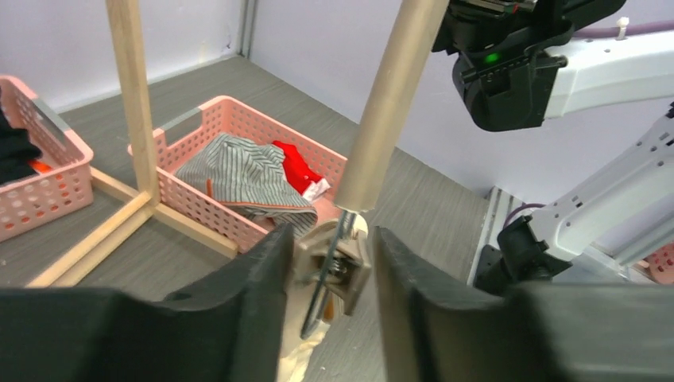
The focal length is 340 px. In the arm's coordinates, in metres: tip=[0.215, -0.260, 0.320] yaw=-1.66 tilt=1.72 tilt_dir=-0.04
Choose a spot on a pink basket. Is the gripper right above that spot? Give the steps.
Pink basket: at (50, 194)
Where the gripper would land: (330, 234)
Gap right in the image ≈ -0.281 m
Gap up in the image ≈ 0.205 m
Image right, in the arm's axes = (cos(yaw), sin(yaw)) = (cos(-1.66), sin(-1.66)) = (-0.089, -0.996)
Image up, in the arm's axes = (-sin(yaw), cos(yaw)) = (0.996, -0.089)
Move = gap right × image right + gap up × image up = -0.281 × (-0.089, -0.996) + 0.205 × (0.996, -0.089) = (0.229, 0.262) m
Goal = tip + move = (0.215, -0.260) + (0.229, 0.262) = (0.444, 0.002) m
Distance to move = √(0.229² + 0.262²) = 0.348 m
Lined up (within 0.02 m)? 0.348 ≥ 0.02, so no
